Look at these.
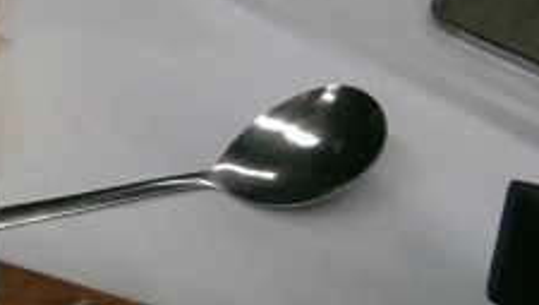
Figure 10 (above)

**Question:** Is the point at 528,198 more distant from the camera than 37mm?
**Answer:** Yes

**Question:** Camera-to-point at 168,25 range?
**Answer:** The distance between the lens and the point at 168,25 is 206mm.

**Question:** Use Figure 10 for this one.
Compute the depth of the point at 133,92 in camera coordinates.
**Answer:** In camera coordinates, the point at 133,92 has a depth of 182mm.

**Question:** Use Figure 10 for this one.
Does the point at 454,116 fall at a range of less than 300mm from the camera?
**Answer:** Yes

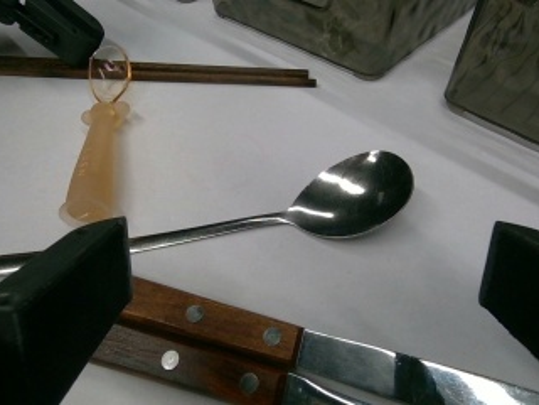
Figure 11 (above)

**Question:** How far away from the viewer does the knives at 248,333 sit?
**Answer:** The scene depth at the knives at 248,333 is 118mm.

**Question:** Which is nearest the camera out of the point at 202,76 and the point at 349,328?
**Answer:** For the point at 202,76 versus the point at 349,328, closer to the camera is the point at 349,328.

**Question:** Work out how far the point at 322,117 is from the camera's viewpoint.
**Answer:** From the look of it, the point at 322,117 is 195mm from the camera.

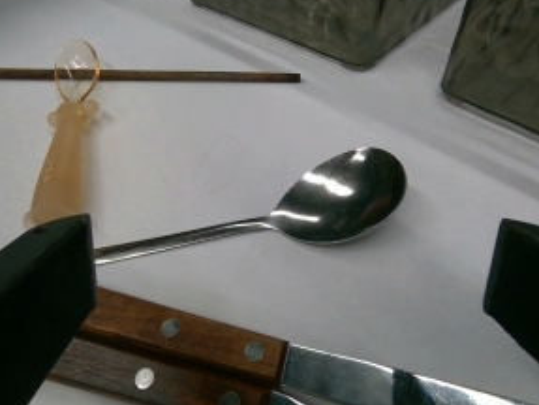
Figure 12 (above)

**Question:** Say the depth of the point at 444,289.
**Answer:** The photo places the point at 444,289 at a depth of 139mm.

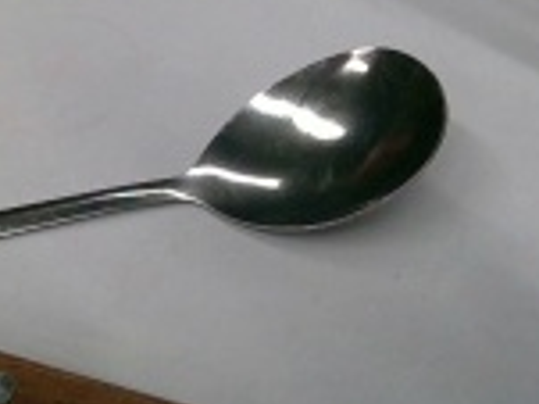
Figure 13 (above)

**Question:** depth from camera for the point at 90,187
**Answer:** The range from the camera to the point at 90,187 is 159mm.

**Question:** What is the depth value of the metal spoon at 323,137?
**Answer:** The camera is separated from the metal spoon at 323,137 by 148mm.

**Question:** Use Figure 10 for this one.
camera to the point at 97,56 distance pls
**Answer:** The point at 97,56 lies at roughly 194mm from the camera.

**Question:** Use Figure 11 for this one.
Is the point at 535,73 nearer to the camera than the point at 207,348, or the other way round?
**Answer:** Of the point at 207,348 and the point at 535,73, the lower depth value goes to the point at 207,348.

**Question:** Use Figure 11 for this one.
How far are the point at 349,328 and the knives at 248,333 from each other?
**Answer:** The 3D distance between the point at 349,328 and the knives at 248,333 comes to 35mm.

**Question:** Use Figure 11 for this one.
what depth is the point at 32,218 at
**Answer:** Measured from the camera, the point at 32,218 is 170mm away.

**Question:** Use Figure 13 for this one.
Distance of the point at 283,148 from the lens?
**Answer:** The point at 283,148 has a depth from the camera of 150mm.

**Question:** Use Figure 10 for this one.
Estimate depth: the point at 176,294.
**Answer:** The point at 176,294 has a depth from the camera of 136mm.

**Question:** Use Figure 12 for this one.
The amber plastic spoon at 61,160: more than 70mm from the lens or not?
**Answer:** Yes

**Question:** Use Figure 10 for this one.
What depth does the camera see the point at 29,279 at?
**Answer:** The point at 29,279 sits 125mm from the camera.

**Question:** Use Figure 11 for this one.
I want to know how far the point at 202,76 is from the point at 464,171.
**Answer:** A string stretched from the point at 202,76 to the point at 464,171 would measure 154mm.

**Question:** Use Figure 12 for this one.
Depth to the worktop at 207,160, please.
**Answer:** The depth of the worktop at 207,160 is 185mm.

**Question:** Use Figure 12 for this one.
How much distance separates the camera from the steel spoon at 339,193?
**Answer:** The z-distance from the camera to the steel spoon at 339,193 is 148mm.

